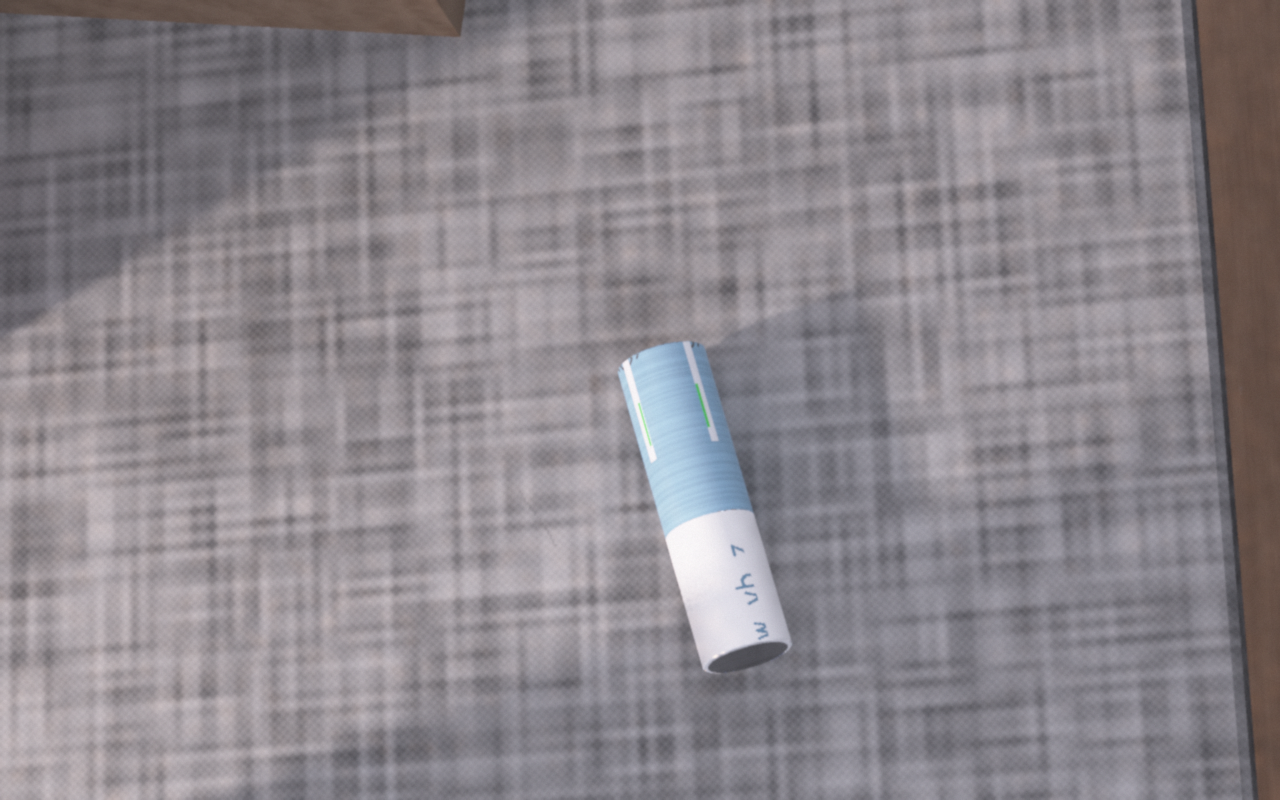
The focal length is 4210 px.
Q1. how far is the point at column 578, row 31 from the battery at pixel column 704, row 507 in real life
[millimetres]
A1. 115mm.

Q2. Given 550mm, is the point at column 578, row 31 nearer the camera than that? Yes or no?
A2. No.

Q3. How far away from the viewer does the battery at pixel column 704, row 507 sit, in millimetres?
A3. 833mm.

Q4. Check: the point at column 120, row 587 nearer than 2000mm to camera? Yes or no?
A4. Yes.

Q5. what's the real distance the point at column 767, row 436 to the point at column 46, row 629
[millimetres]
A5. 155mm.

Q6. Work out how far the point at column 459, row 411 is from the camera's viewpoint. [millimetres]
A6. 868mm.

Q7. Find the depth of the point at column 869, row 794. [millimetres]
A7. 829mm.

Q8. Compute the depth of the point at column 560, row 377 in camera coordinates. [millimetres]
A8. 866mm.

